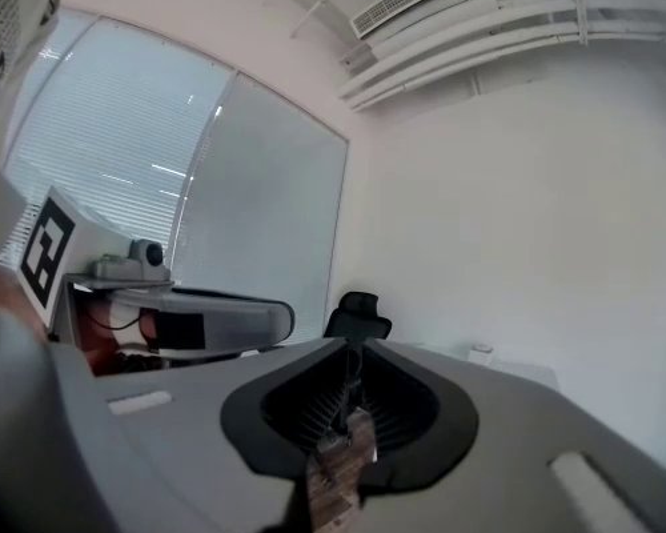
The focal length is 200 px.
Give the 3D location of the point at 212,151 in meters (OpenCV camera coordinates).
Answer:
(-0.862, -0.771, 1.170)

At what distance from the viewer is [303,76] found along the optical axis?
4.815 feet

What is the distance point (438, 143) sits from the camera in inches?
58.08

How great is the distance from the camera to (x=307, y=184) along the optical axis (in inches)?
65.94

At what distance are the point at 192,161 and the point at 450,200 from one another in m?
1.94

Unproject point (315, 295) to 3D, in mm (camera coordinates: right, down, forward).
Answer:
(-164, 261, 1838)

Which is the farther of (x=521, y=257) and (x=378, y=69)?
(x=378, y=69)

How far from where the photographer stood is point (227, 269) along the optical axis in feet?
4.43

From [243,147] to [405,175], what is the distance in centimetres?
146.4

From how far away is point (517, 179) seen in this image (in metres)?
0.99

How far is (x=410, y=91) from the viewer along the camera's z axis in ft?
5.63

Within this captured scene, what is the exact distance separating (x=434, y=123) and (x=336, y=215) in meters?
1.36

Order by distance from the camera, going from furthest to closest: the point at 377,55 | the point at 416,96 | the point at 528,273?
the point at 416,96 > the point at 377,55 > the point at 528,273

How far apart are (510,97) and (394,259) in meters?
1.79

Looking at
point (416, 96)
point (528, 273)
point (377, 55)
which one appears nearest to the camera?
point (528, 273)

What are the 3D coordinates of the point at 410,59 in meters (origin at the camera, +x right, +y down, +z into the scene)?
(0.672, -1.880, 1.183)

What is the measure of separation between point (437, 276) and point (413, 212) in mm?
613

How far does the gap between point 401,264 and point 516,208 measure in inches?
40.27

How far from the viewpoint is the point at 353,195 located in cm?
201.9

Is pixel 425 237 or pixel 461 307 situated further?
pixel 425 237

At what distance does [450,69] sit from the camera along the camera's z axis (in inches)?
41.53

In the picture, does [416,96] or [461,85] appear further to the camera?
[416,96]

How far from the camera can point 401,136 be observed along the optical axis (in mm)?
1802
